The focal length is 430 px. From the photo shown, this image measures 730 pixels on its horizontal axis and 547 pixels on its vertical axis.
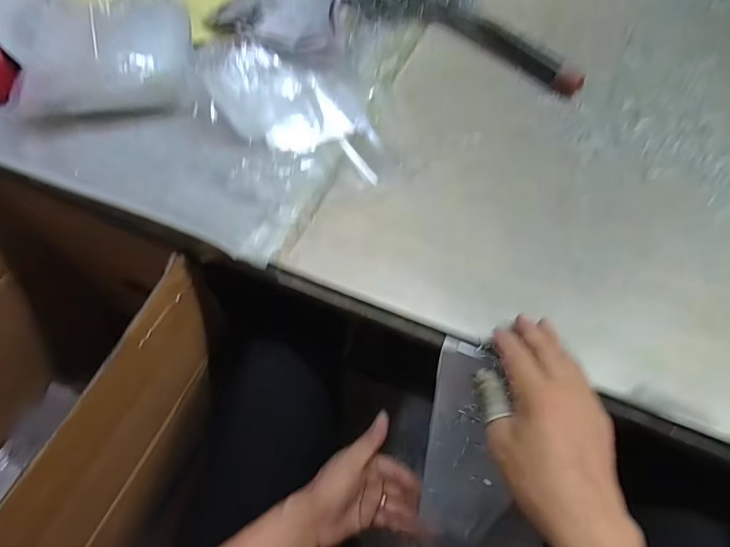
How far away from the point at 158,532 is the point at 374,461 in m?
0.331

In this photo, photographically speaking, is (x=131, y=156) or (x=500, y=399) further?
(x=131, y=156)

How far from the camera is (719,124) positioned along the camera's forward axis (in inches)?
19.99

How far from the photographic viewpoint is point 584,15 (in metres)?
0.618

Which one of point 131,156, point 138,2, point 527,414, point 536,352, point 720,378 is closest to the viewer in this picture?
point 527,414

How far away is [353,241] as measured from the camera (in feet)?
1.414

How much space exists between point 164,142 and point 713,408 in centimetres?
57.9

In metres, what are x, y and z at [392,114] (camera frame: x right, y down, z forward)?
(0.033, -0.191, 0.519)

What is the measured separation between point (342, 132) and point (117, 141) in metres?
0.257

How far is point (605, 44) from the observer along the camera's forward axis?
585 millimetres

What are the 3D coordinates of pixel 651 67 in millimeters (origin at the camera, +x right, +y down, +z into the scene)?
(371, -267, 561)

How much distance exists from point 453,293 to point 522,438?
6.26 inches

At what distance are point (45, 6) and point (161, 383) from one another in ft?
1.644

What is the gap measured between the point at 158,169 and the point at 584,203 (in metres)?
0.455

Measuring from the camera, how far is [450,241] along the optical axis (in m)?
0.441

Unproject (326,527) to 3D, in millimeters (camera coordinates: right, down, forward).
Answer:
(-35, 230, 392)

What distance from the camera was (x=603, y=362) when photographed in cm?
36.5

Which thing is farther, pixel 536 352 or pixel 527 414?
pixel 536 352

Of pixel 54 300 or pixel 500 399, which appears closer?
pixel 500 399

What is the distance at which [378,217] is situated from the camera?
1.472ft

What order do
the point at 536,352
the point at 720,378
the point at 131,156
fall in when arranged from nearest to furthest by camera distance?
the point at 536,352 < the point at 720,378 < the point at 131,156

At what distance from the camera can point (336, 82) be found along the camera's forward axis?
1.708 feet

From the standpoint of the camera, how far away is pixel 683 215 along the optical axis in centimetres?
43.9
